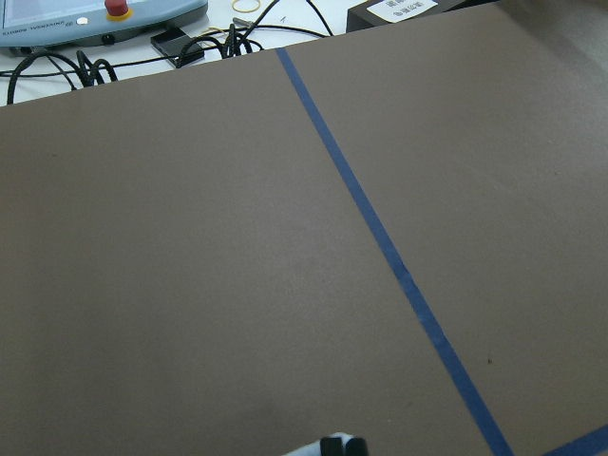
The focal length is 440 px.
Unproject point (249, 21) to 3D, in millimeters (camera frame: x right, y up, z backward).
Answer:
(-84, 309, -661)

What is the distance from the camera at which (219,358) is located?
0.26 metres

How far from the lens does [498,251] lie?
303mm

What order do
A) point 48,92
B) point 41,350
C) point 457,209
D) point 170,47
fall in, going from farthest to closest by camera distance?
point 170,47 → point 48,92 → point 457,209 → point 41,350

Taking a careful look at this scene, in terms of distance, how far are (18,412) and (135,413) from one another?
0.07m

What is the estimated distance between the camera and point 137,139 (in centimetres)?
36.8

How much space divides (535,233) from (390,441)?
0.18 metres

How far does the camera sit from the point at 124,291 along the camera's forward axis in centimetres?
28.5

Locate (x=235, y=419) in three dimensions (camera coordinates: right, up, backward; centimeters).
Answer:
(-3.8, -10.5, -23.9)

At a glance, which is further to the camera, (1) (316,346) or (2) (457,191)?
(2) (457,191)

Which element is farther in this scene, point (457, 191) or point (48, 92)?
point (48, 92)

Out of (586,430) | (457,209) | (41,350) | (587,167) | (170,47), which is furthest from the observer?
(170,47)

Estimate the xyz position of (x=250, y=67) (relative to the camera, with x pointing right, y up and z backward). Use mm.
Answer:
(-53, 154, -425)

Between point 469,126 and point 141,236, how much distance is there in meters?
0.28

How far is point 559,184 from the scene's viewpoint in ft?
1.11

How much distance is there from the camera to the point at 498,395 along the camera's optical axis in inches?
9.72

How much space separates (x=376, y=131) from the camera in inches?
14.70

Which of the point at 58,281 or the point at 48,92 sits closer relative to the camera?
the point at 58,281

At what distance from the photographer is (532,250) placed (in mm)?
304

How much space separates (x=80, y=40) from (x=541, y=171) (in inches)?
23.50

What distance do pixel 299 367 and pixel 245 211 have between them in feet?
0.40

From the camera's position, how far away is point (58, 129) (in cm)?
37.4

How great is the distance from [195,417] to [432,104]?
0.32 m
